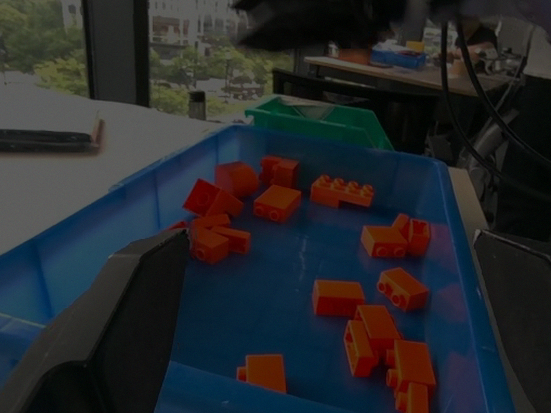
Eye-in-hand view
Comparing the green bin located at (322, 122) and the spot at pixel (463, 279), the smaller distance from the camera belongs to the spot at pixel (463, 279).
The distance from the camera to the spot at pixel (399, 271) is 30.9 cm.
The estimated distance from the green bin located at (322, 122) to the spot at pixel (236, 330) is 28.3 cm.
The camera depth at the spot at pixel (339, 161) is 46.7 cm.
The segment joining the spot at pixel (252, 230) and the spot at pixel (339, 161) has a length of 14.3 cm.
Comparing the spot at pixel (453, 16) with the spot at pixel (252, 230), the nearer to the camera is the spot at pixel (453, 16).
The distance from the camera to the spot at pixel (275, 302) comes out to 28.6 cm.
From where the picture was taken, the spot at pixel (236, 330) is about 25.8 cm away.
